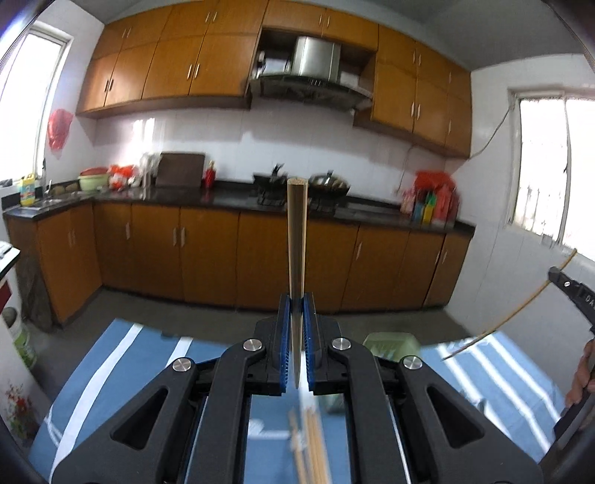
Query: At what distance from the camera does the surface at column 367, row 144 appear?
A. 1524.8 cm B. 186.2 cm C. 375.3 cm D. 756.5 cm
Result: B.
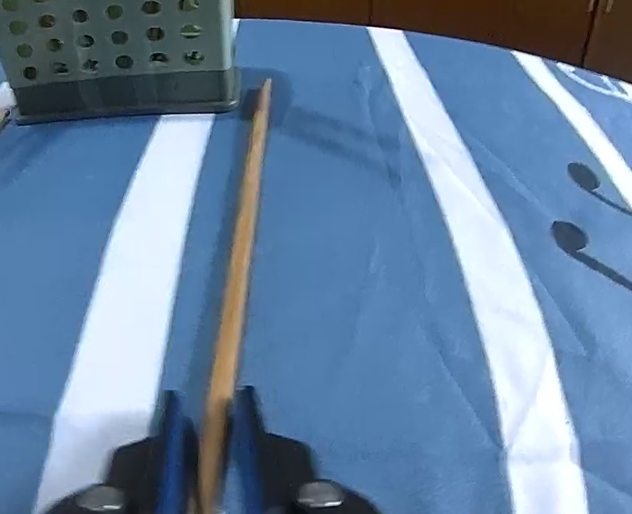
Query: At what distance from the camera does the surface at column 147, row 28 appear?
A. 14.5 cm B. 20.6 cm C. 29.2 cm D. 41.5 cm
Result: B.
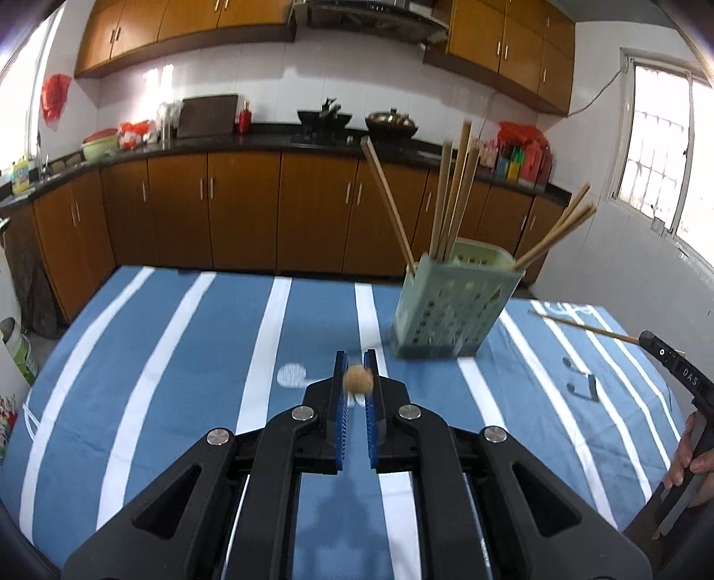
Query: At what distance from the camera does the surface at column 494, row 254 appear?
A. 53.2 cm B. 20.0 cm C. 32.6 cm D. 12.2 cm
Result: C.
